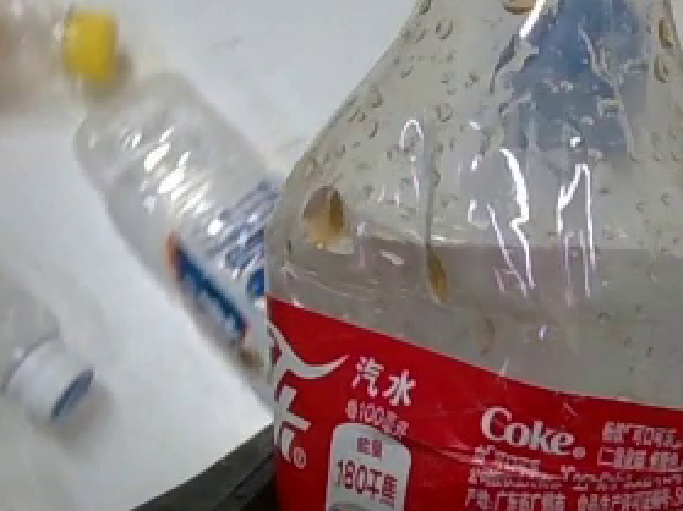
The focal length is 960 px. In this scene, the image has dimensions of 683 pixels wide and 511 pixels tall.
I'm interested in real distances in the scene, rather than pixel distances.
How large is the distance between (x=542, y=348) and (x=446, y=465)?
0.015 metres

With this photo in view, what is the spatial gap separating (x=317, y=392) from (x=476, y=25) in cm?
4.1

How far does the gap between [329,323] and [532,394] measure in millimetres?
22

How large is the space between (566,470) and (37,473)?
0.406 m

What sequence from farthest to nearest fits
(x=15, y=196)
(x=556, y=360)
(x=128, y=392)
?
(x=15, y=196) → (x=128, y=392) → (x=556, y=360)

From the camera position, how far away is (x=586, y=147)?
3.59 inches

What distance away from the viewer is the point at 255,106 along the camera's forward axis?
0.509m

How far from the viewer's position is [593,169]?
0.296 feet

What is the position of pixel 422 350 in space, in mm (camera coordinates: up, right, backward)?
(-9, 8, -91)

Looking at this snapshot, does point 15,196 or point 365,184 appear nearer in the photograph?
point 365,184

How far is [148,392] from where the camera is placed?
0.466m

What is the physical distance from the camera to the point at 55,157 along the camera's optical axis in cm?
50.3

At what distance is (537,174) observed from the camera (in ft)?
0.297

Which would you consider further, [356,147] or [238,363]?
[238,363]

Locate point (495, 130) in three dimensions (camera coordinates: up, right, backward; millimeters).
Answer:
(12, 15, -93)

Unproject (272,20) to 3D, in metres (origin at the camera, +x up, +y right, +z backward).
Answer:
(0.122, -0.033, -0.523)

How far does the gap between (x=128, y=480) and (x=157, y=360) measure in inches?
2.20

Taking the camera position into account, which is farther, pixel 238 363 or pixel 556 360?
pixel 238 363

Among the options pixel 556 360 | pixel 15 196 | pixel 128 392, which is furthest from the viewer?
pixel 15 196

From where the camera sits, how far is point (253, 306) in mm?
413

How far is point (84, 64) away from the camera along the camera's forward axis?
0.490 m

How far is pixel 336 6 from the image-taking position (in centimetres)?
52.5

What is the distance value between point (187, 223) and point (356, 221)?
33.5cm
